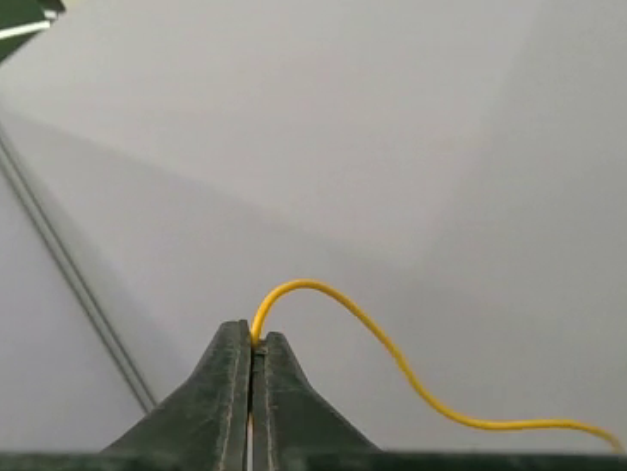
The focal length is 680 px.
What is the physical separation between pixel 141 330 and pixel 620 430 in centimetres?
79.5

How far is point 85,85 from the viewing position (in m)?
1.013

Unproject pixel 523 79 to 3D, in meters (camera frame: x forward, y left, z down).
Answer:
(0.748, -0.224, -0.167)

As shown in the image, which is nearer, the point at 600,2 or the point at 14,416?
the point at 600,2

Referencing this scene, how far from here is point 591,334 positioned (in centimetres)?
83.8

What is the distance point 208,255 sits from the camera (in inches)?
41.90

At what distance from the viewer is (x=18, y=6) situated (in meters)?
3.325

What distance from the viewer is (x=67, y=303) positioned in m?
1.208

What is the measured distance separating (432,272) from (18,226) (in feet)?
2.407

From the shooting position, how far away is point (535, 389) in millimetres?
906

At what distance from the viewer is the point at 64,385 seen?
3.813 ft

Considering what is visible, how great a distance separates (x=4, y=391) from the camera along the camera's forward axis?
1.072 metres

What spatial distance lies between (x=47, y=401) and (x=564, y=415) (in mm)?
826

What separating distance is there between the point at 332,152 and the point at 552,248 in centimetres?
29.4

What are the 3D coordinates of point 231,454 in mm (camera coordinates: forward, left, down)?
(78, 10, 26)

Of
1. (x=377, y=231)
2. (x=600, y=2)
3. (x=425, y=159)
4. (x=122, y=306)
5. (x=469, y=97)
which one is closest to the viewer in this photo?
(x=600, y=2)

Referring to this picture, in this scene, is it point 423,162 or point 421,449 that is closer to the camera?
point 423,162
